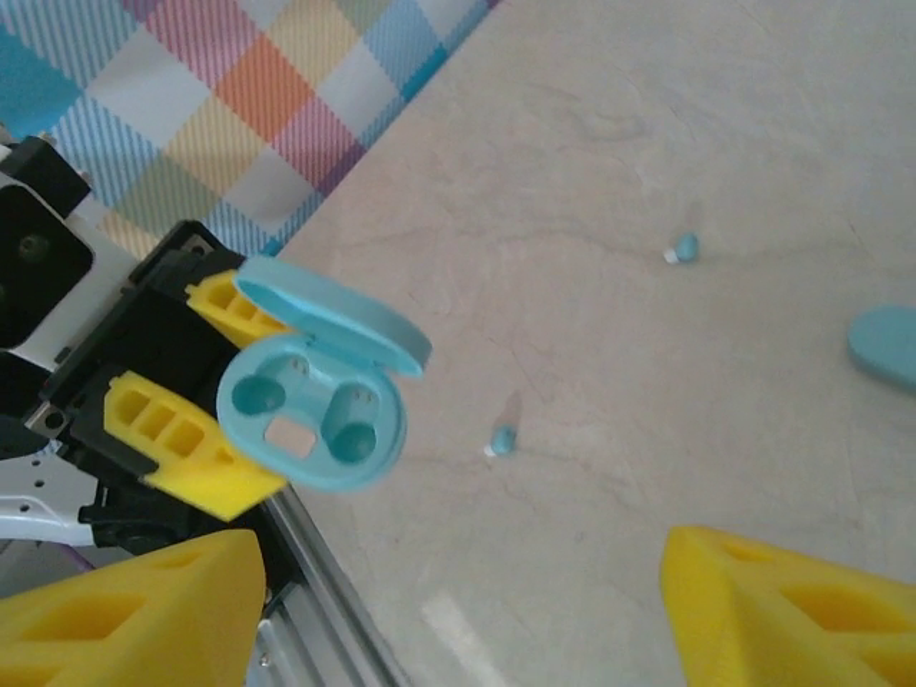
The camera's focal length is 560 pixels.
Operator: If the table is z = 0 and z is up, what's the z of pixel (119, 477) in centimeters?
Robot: Approx. 27.2 centimetres.
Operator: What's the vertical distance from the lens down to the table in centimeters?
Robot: Approx. 39.6 centimetres.
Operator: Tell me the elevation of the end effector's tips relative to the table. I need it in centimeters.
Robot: Approx. 30.9 centimetres.
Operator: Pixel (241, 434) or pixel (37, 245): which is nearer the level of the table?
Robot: Pixel (241, 434).
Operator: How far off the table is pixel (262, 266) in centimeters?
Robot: Approx. 31.4 centimetres.
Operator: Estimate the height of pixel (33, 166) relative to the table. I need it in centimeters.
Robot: Approx. 35.0 centimetres.
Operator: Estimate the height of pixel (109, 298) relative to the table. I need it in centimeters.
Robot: Approx. 30.5 centimetres.
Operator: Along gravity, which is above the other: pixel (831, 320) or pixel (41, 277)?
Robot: Pixel (41, 277).
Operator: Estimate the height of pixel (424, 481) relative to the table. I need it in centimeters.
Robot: Approx. 0.0 centimetres.
